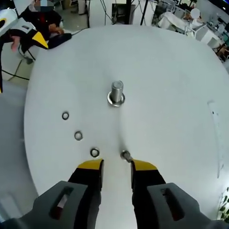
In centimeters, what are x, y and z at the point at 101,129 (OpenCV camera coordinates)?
(-2.6, 3.0, 20.2)

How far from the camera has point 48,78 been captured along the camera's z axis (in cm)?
23.6

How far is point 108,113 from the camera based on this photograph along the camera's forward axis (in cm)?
21.2

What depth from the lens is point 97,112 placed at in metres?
0.212

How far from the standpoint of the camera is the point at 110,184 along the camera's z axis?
0.562 feet

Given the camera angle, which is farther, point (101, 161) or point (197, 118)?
point (197, 118)

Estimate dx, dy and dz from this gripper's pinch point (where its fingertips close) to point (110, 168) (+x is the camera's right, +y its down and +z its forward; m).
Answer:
(-0.009, 0.043, 0.057)

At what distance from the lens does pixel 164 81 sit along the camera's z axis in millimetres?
242

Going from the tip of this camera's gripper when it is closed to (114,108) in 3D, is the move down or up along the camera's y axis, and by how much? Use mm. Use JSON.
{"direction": "up", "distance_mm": 76}

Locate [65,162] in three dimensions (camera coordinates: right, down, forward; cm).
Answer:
(-10.4, 10.2, 18.0)

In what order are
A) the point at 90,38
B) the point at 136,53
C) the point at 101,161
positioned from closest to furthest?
the point at 101,161 → the point at 136,53 → the point at 90,38

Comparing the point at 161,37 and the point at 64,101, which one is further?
the point at 161,37

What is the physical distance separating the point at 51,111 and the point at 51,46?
0.273 m

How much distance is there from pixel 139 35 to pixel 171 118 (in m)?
0.337

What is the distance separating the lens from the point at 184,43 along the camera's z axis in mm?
326

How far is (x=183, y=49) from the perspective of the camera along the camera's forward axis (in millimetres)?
306

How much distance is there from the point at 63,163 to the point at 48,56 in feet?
1.165

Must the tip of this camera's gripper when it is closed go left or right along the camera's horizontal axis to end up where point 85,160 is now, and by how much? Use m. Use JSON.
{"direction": "left", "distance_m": 0.062}

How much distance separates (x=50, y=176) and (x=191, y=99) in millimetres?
422

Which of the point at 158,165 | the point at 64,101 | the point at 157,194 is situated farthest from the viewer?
the point at 64,101

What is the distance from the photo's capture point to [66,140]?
0.193m

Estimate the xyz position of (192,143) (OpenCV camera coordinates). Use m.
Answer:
(0.203, 0.075, 0.197)

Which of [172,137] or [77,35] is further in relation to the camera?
[77,35]

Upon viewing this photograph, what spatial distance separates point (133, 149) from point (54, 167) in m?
0.180

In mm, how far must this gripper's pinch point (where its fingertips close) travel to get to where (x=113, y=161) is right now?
68

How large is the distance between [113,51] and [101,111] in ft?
0.639

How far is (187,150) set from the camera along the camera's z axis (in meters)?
0.193
